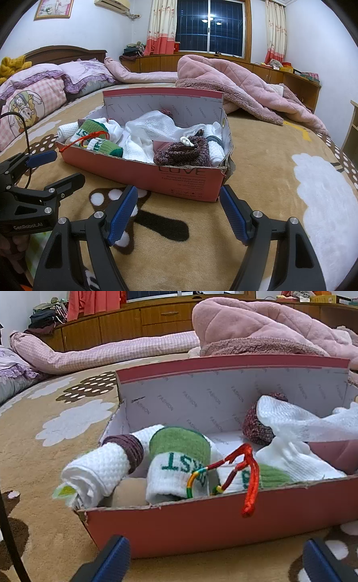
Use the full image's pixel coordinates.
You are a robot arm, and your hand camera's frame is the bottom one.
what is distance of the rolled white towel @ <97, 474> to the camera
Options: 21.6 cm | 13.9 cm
13.9 cm
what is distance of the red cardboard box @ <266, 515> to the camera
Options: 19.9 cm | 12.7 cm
12.7 cm
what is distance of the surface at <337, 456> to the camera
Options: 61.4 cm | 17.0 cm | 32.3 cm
17.0 cm
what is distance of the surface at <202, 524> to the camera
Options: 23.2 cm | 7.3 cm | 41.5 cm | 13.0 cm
13.0 cm
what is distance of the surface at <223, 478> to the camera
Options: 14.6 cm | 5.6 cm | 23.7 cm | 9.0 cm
14.6 cm
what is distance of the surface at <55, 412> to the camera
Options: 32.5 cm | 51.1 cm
51.1 cm
